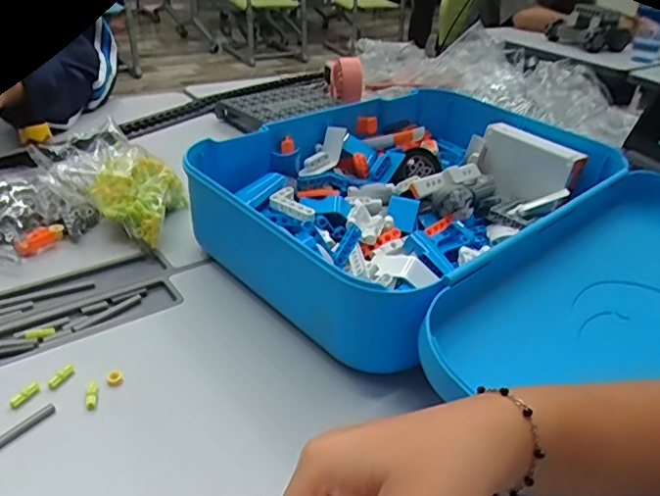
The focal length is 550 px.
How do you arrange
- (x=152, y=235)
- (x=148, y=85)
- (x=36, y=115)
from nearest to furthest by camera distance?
(x=152, y=235)
(x=36, y=115)
(x=148, y=85)

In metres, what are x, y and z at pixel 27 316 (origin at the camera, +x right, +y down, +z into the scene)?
(-0.238, 0.054, 0.433)

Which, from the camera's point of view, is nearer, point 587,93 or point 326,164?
point 326,164

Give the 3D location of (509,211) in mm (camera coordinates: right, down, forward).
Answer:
(189, -39, 578)

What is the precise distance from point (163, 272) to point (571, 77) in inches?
27.63

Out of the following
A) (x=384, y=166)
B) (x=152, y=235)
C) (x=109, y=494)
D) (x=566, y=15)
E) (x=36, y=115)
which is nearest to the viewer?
(x=109, y=494)

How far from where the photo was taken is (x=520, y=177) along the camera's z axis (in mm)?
630

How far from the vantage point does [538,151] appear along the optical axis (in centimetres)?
60.7

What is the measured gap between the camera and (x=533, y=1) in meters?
1.488

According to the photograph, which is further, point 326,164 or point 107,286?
point 326,164

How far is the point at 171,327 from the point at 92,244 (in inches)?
5.74

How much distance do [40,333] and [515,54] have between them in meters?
0.879

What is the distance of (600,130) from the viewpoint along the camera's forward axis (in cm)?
88.4

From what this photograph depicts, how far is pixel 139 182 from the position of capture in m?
0.536

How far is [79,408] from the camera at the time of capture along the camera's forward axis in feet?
1.188

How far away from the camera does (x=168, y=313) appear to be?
17.73 inches

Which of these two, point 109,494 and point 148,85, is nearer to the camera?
point 109,494

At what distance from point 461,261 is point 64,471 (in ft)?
1.191

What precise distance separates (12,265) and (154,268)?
11.8 cm

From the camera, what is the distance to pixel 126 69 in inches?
96.06

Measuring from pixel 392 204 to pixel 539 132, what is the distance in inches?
7.98

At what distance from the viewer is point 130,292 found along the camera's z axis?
46.9 cm

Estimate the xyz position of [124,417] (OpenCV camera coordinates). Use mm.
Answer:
(-136, 112, 362)
